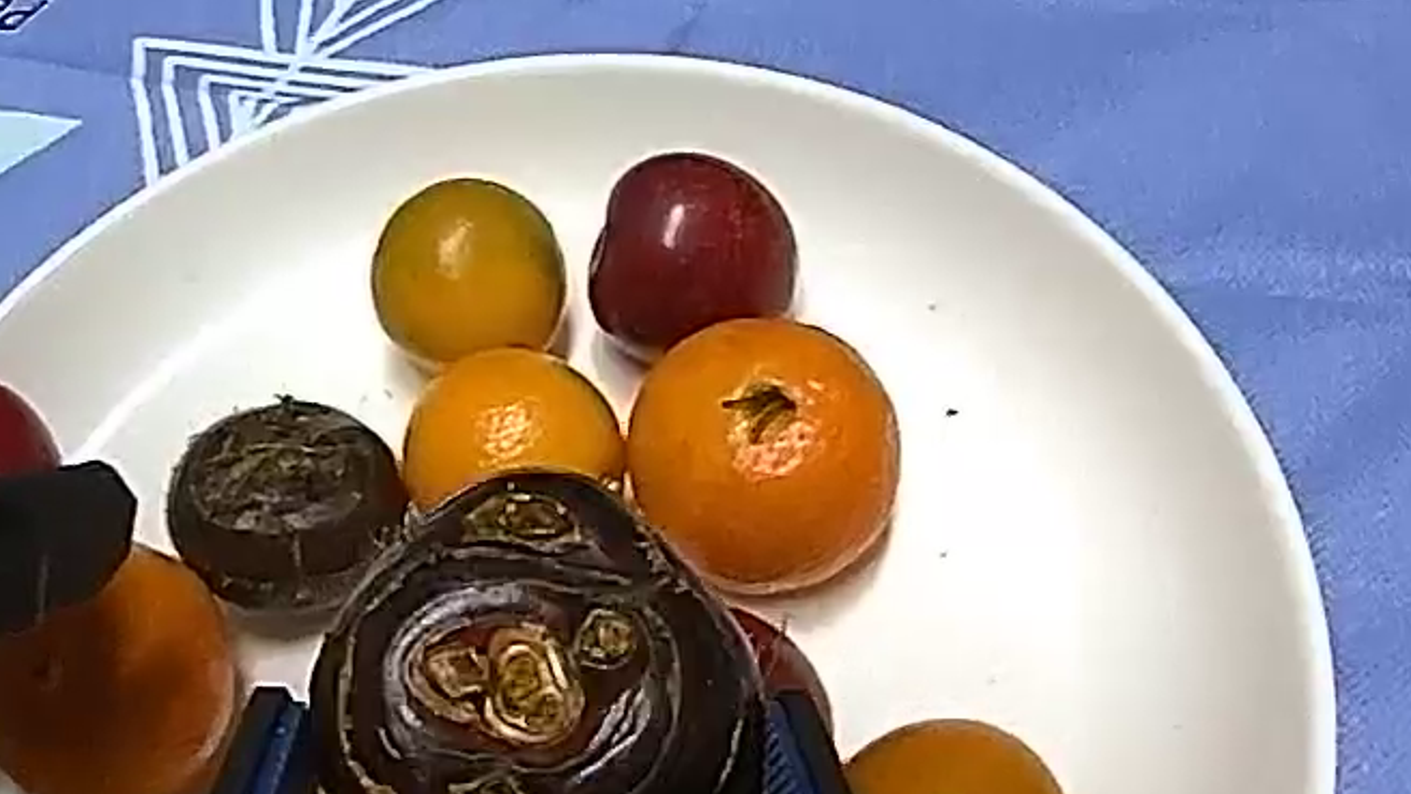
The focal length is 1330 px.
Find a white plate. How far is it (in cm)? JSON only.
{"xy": [1095, 571], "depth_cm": 20.2}
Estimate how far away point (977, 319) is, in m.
0.23
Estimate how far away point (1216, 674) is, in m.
0.18
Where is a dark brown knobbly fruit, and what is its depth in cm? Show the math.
Pixel: (534, 706)
Edge pixels: (315, 711), (757, 682)
Apparent span = √((757 − 315)² + (711 − 682)²) = 443 px
True span ≈ 3.9 cm
Depth = focal length × true span / apparent span = 1330 × 3.9 / 443 = 11.7 cm
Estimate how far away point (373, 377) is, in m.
0.26
